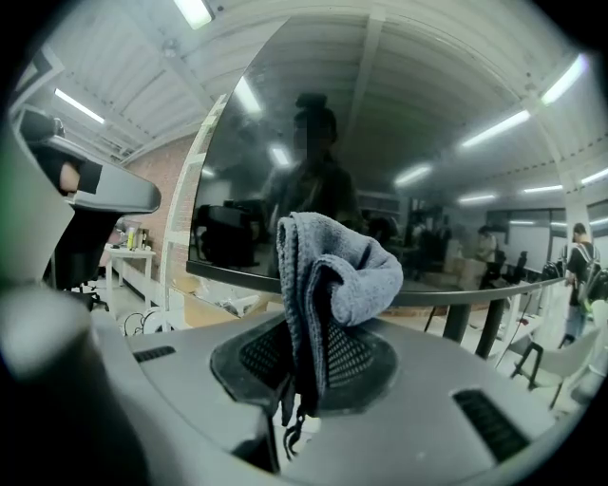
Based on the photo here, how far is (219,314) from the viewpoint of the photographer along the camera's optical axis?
445mm

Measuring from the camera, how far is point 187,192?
2.054 ft

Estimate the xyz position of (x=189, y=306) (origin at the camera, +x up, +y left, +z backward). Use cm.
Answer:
(-29.1, 51.2, -48.4)

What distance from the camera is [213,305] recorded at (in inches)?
17.77

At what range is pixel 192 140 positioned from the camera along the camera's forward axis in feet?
4.877

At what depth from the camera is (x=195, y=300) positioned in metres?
0.473

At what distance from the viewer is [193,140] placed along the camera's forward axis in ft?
4.865

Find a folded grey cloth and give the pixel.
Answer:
(327, 276)

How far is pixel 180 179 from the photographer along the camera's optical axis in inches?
22.92

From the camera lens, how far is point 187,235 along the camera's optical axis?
1.807 ft
